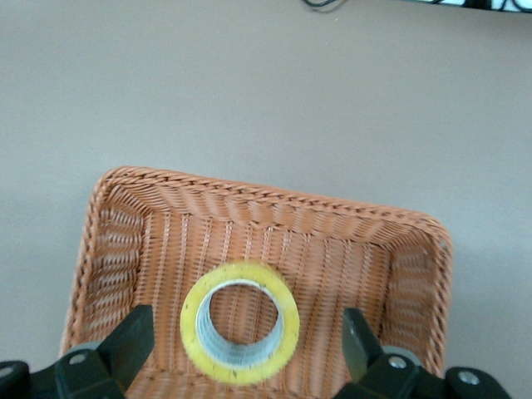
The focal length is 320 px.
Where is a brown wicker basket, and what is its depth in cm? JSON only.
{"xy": [161, 228], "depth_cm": 35.6}
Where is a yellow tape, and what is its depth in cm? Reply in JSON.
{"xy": [233, 363], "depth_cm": 30.3}
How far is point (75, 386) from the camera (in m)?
0.09
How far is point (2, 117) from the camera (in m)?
0.37
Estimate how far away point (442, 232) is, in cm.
29.5
